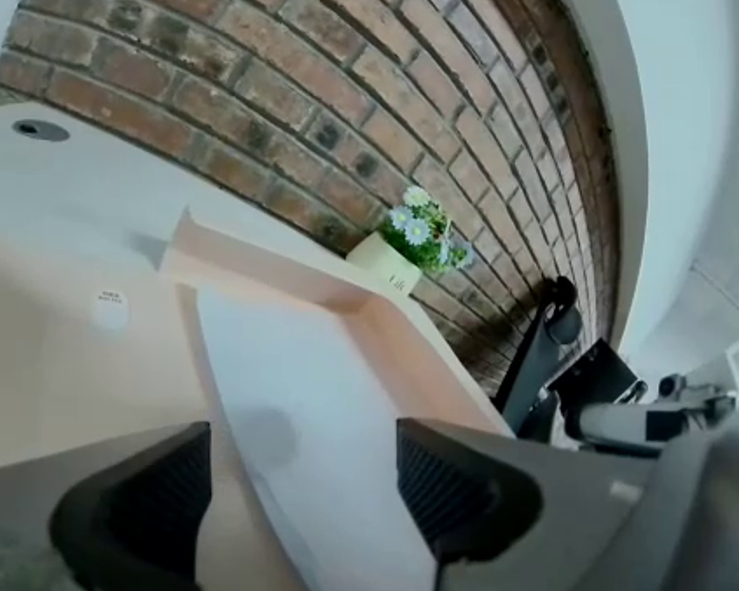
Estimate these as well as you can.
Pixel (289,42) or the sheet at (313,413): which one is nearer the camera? the sheet at (313,413)
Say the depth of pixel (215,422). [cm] 10.4 cm
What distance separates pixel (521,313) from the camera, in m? 0.900 m
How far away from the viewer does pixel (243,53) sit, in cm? 23.1 cm
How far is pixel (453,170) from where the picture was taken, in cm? 46.2 cm
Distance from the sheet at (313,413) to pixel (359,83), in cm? 40.3 cm
